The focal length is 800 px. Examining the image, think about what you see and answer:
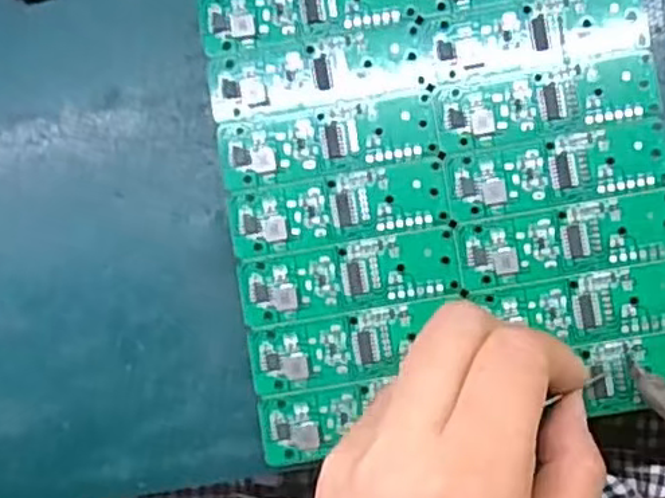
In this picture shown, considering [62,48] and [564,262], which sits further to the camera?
[62,48]

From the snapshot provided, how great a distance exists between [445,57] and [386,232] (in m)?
0.06

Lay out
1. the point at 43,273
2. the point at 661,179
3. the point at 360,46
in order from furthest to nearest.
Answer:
the point at 43,273, the point at 360,46, the point at 661,179

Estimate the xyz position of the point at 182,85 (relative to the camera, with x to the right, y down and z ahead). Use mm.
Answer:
(-49, -55, 281)

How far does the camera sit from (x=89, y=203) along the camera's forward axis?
0.29 m

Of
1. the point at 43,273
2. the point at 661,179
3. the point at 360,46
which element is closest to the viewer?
the point at 661,179

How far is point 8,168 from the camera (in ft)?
0.96

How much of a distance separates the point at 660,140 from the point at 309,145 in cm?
10.9

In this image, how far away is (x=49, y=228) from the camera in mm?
290

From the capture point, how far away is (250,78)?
261 mm

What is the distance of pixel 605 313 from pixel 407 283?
61 mm

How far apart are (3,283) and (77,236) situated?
30 mm

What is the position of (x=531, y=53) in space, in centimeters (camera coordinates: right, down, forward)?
(6.2, -6.1, 24.3)

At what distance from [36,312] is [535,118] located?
178 mm

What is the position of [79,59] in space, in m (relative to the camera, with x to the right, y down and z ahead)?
(-0.083, -0.064, 0.289)

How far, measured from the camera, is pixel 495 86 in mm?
245

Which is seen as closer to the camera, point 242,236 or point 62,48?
point 242,236

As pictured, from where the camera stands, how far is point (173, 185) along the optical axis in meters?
0.28

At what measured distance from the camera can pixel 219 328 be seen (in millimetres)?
272

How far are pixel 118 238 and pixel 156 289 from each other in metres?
0.02

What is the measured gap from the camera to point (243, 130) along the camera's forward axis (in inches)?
10.27

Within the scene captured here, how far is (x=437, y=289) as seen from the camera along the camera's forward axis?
246 millimetres

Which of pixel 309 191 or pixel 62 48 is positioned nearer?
pixel 309 191
